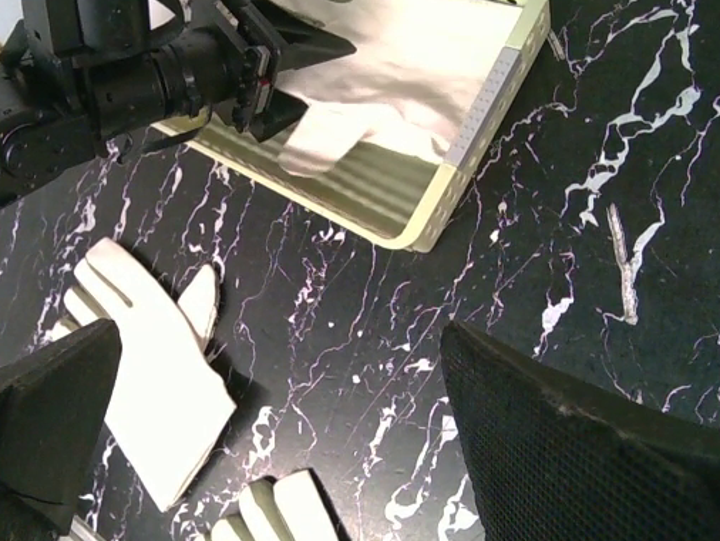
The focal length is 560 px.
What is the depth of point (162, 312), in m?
0.540
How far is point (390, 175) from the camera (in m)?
0.448
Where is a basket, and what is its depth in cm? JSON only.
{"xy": [392, 198], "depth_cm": 44.6}
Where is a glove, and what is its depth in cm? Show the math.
Location: (170, 407)
Edges: (126, 251), (201, 466)
Apparent size = sqrt((201 - 126)^2 + (466 - 251)^2) = 228 px
Real size ≈ 22.5 cm
Distance = focal length * real size / apparent size = 560 * 22.5 / 228 = 55.3 cm
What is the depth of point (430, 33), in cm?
43.6
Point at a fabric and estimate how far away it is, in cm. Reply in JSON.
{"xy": [400, 96], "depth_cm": 44.0}
